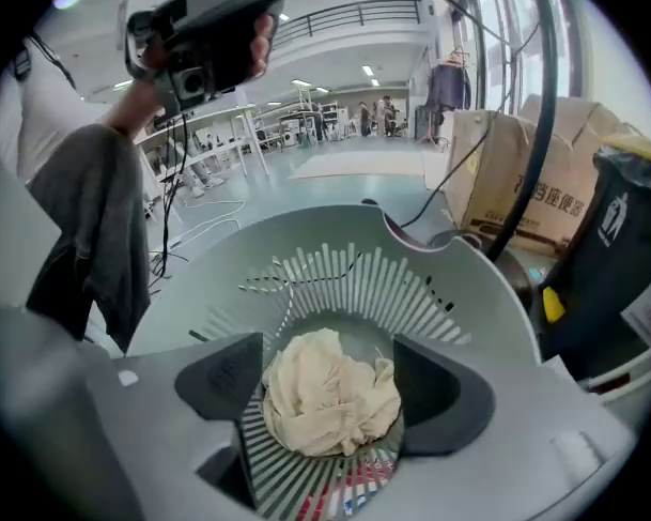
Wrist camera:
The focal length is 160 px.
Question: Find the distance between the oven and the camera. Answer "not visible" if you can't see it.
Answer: not visible

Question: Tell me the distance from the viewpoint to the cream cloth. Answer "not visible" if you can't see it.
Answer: About 239 mm

